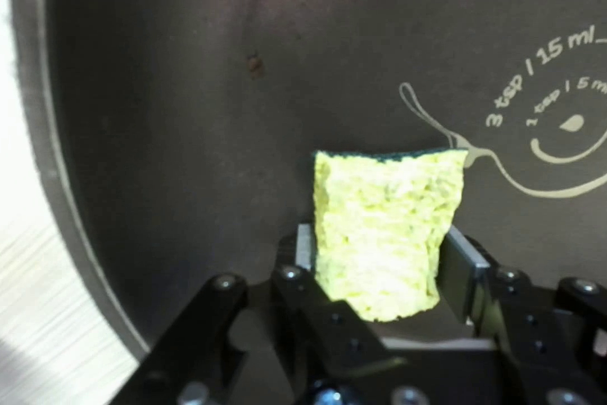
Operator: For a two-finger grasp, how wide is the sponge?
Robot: Approx. 0.05 m.
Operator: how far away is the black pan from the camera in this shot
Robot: Approx. 0.14 m.
